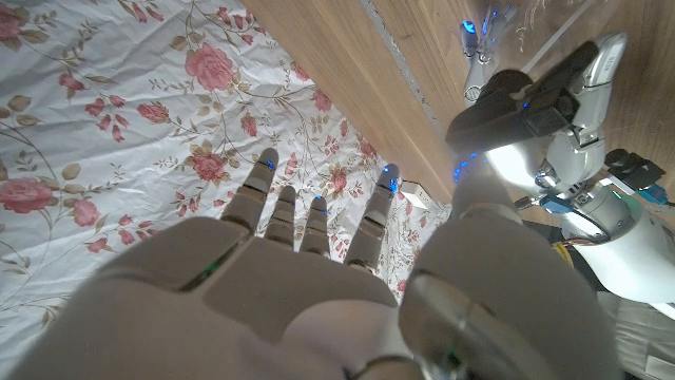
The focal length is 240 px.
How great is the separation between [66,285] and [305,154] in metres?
0.481

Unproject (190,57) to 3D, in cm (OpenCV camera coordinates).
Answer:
(-27.9, -24.0, 43.7)

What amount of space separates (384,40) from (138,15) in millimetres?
407

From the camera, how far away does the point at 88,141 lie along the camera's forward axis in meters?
0.367

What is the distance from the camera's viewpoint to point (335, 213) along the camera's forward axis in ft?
2.229

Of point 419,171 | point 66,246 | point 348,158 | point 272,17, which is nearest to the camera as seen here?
point 66,246

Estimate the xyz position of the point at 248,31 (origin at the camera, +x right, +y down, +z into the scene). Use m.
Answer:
(-0.194, -0.322, 0.493)

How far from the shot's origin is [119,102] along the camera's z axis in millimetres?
385

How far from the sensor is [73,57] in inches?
13.73

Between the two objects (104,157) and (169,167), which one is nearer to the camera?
(104,157)

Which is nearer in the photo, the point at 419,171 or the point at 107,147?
the point at 107,147

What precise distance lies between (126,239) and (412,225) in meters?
0.884

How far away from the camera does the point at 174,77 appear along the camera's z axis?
1.399ft

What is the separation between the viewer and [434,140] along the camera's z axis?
59.7 centimetres

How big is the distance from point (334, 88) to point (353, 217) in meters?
0.340

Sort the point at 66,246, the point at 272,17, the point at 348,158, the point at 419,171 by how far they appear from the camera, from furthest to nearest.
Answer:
the point at 419,171
the point at 348,158
the point at 272,17
the point at 66,246

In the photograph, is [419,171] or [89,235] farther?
[419,171]

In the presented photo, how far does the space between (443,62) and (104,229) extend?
62.5cm

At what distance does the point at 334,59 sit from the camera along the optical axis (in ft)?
1.633

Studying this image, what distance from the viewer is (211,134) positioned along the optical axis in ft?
1.586

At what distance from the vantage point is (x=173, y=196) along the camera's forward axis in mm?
455

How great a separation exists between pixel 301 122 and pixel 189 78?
24.1 cm

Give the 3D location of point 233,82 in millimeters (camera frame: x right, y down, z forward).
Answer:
(-225, -223, 493)
